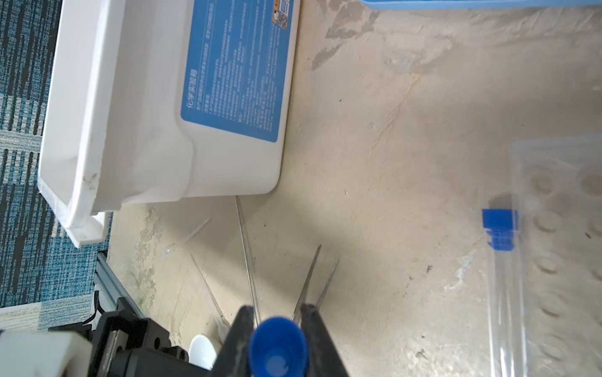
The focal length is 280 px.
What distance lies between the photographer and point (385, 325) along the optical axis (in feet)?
0.698

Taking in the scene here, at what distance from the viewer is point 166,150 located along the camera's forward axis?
18.3cm

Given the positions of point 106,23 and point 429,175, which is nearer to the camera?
point 106,23

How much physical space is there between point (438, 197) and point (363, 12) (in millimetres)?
152

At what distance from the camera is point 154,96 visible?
0.170 meters

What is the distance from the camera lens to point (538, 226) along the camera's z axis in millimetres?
162

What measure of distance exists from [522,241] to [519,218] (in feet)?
0.038

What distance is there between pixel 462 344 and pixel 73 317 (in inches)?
34.07

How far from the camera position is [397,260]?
0.209 m

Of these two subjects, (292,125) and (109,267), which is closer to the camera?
(292,125)

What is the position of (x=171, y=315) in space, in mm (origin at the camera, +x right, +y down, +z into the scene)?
(-190, 171, 420)

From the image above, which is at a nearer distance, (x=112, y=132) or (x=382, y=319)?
(x=112, y=132)

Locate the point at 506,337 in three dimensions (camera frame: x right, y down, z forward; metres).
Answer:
(0.109, 0.073, 0.170)

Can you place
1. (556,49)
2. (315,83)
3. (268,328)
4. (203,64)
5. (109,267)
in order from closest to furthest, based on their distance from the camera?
(268,328), (556,49), (203,64), (315,83), (109,267)

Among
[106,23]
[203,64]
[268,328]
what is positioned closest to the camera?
[268,328]

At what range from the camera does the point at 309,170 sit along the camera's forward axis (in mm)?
263

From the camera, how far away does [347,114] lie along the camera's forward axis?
23.9 centimetres

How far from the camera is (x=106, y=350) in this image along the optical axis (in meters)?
0.156

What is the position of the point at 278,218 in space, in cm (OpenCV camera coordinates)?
(-2.4, 2.6, 28.6)

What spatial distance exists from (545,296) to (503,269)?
1.9cm

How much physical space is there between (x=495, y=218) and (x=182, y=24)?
219mm

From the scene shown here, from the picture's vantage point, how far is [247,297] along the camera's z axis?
31.2cm

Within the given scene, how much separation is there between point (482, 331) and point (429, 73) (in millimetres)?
150
